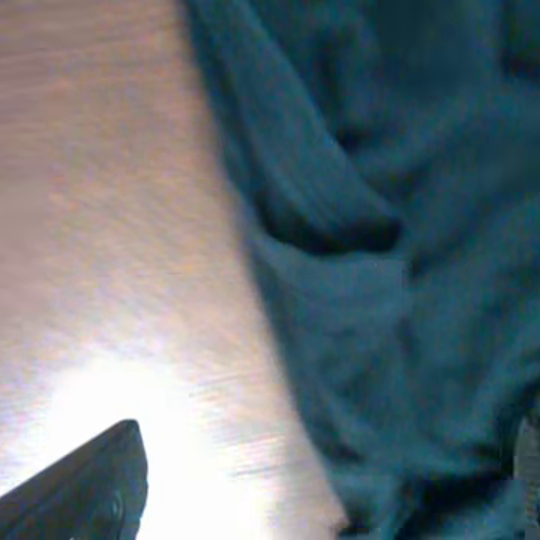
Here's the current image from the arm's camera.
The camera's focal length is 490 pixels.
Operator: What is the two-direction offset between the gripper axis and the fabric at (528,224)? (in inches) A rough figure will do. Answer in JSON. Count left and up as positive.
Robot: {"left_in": -3, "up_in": 0}
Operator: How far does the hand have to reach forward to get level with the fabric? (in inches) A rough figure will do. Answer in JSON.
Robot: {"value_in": 4}
